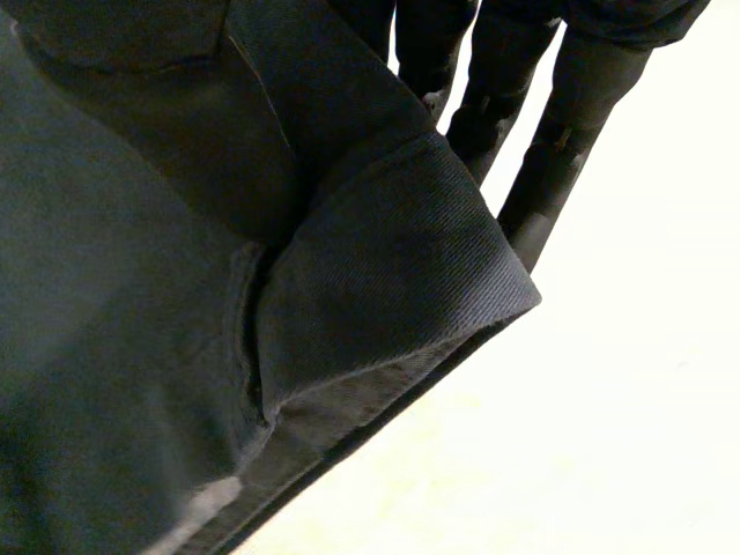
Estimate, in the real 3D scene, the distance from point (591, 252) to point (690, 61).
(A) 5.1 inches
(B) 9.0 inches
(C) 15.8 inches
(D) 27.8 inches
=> C
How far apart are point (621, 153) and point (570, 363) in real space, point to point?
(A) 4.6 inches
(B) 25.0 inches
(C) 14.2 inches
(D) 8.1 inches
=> C
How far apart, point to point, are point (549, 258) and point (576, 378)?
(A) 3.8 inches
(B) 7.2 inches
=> B
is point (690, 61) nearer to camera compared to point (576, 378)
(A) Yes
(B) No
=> B
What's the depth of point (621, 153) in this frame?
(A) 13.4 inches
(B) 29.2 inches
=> B
